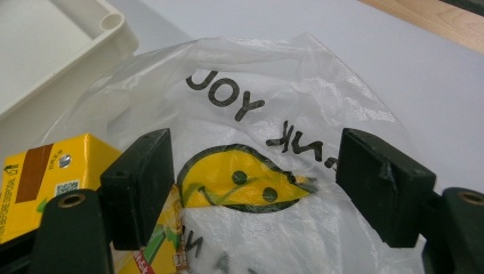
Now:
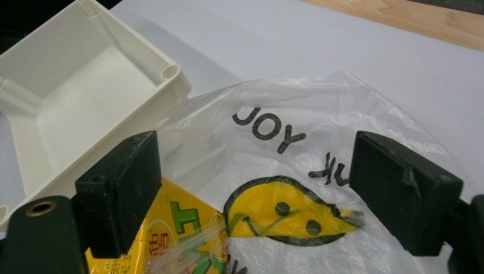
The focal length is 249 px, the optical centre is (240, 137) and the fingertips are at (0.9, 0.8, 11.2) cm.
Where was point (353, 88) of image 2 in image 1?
[316, 53]
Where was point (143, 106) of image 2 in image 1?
[77, 60]
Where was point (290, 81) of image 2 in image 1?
[252, 42]
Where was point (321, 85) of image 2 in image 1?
[284, 48]
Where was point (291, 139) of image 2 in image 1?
[249, 106]
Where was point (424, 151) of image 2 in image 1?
[377, 119]
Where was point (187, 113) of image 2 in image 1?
[135, 71]
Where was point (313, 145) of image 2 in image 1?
[271, 113]
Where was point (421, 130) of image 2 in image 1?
[376, 99]
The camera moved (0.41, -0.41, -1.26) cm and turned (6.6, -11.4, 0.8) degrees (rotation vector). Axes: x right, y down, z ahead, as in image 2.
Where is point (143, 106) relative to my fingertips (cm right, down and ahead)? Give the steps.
Same point in image 1: (77, 60)
Lens distortion: small
With the camera's turn undone = (77, 60) rotated by (-6.6, 11.4, -0.8) degrees = (143, 98)
Disparity in y = 98 - 106 = -8 px, too small to triangulate
Estimated depth ≈ 20.3 cm
Right of the camera = (x - centre x) * depth / focal length = (143 - 240) * 20.3 / 249 = -7.9 cm
Down from the camera = (y - centre y) * depth / focal length = (106 - 137) * 20.3 / 249 = -2.5 cm
From the fingertips = (right, down, depth) - fingertips = (-7.9, -2.5, 20.3) - (0.9, 0.8, 11.2) = (-8.8, -3.3, 9.1) cm
Is that point where the fingertips would close? no
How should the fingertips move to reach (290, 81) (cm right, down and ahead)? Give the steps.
Same point in image 1: (252, 42)
Lens distortion: small
With the camera's turn undone = (252, 42) rotated by (-6.6, 11.4, -0.8) degrees = (300, 71)
Disparity in x = 300 - 290 = 10 px
Pixels from centre = 300 - 240 = 60 px
Depth = (focal length * move right - pixels from centre * move ahead) / disparity = (249 * 0.41 - 60 * (-1.26)) / 10 = (102.09 - (-75.6)) / 10 = 177.69 / 10 = 17.8 cm
Right of the camera = (x - centre x) * depth / focal length = (290 - 240) * 17.8 / 249 = 3.6 cm
Down from the camera = (y - centre y) * depth / focal length = (81 - 137) * 17.8 / 249 = -4.0 cm
From the fingertips = (right, down, depth) - fingertips = (3.6, -4.0, 17.8) - (0.9, 0.8, 11.2) = (2.7, -4.8, 6.6) cm
Is that point where the fingertips would close? no
